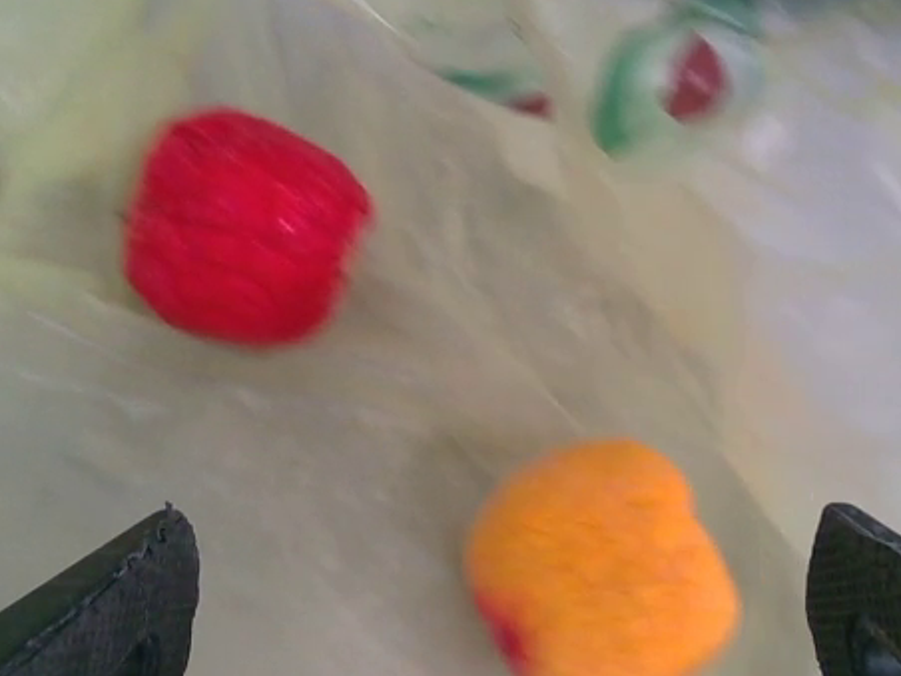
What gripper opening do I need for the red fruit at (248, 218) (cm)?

Roughly 5.6 centimetres

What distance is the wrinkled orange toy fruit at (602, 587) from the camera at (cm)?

Roughly 17.9 centimetres

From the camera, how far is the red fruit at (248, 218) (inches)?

Roughly 7.9 inches

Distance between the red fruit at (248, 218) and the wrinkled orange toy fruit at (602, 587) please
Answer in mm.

Roughly 125 millimetres

